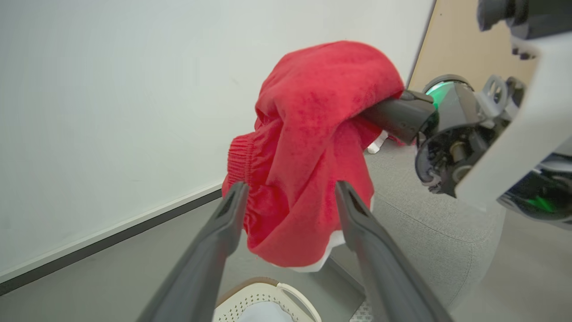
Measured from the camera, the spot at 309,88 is 13 centimetres away.
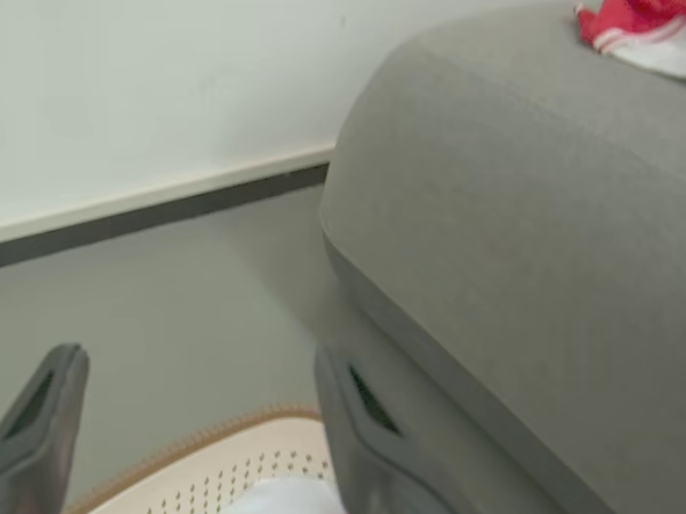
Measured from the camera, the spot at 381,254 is 62 centimetres away.
